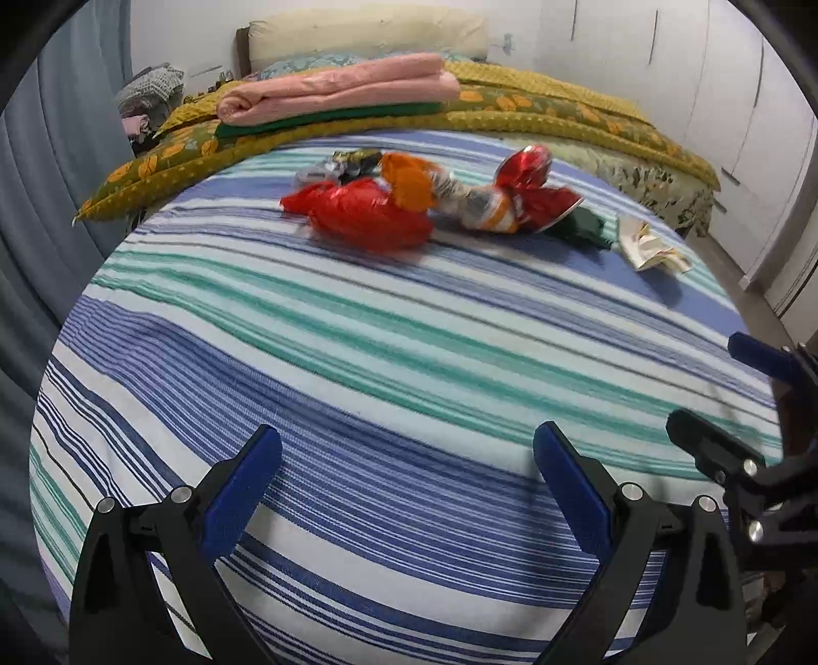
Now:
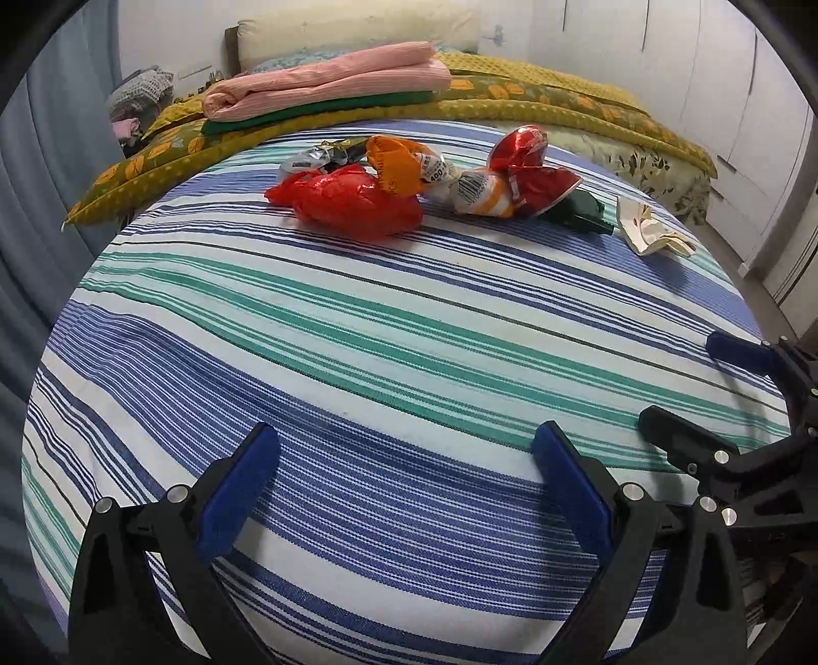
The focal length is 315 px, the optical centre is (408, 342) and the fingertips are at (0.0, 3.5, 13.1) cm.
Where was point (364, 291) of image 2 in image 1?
[375, 300]
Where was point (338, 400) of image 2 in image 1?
[351, 400]
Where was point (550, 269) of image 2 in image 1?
[550, 283]
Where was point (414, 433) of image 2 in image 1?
[421, 431]
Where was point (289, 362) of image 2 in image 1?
[305, 364]
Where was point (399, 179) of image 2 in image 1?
[411, 195]
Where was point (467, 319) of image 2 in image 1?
[472, 328]
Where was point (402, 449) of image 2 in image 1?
[410, 445]
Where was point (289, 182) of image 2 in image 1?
[305, 193]
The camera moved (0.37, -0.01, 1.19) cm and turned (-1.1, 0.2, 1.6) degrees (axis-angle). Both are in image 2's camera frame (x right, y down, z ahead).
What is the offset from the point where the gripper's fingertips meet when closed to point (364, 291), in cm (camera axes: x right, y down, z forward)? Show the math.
Same point in image 1: (375, 300)
Lens distortion: small
Corrected for the turn = (375, 300) rotated by (1.1, -0.2, -1.6) degrees = (373, 295)
Disparity in x = 373 − 364 = 9 px, too small to triangulate
Depth by eye ≈ 15.9 cm
Right of the camera = (x − centre x) × depth / focal length = (364 − 408) × 15.9 / 315 = -2.2 cm
Down from the camera = (y − centre y) × depth / focal length = (291 − 342) × 15.9 / 315 = -2.6 cm
From the fingertips = (right, down, depth) − fingertips = (-2.2, -2.6, 15.9) − (0.0, 3.5, 13.1) = (-2.2, -6.1, 2.8) cm
Would closing now pinch that exact spot? no
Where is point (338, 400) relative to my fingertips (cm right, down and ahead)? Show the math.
Same point in image 1: (351, 400)
Lens distortion: small
Corrected for the turn = (351, 400) rotated by (1.1, -0.2, -1.6) degrees = (352, 395)
Disparity in x = 352 − 338 = 14 px
Pixels from centre = 352 − 408 = -56 px
Depth = (focal length × move right − pixels from centre × move ahead) / disparity = (315 × 0.37 − (-56) × 1.19) / 14 = (116.55 − (-66.64)) / 14 = 183.19 / 14 = 13.1 cm
Right of the camera = (x − centre x) × depth / focal length = (338 − 408) × 13.1 / 315 = -2.9 cm
Down from the camera = (y − centre y) × depth / focal length = (400 − 342) × 13.1 / 315 = 2.4 cm
From the fingertips = (right, down, depth) − fingertips = (-2.9, 2.4, 13.1) − (0.0, 3.5, 13.1) = (-2.9, -1.1, 0.0) cm
Would closing now pinch that exact spot? maybe
